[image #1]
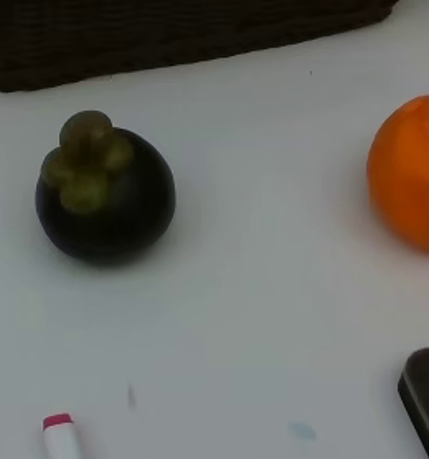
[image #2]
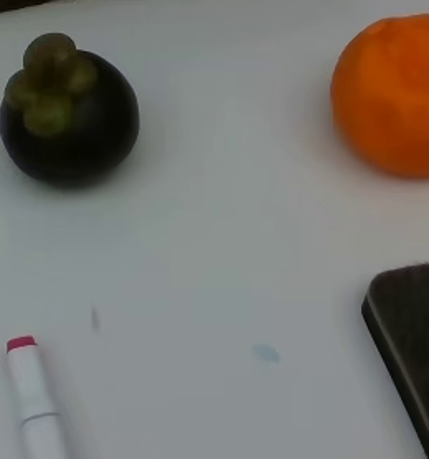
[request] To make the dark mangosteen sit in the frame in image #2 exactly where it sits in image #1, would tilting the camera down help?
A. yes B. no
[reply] B.
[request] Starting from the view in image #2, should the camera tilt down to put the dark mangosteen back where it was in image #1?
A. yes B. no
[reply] B.
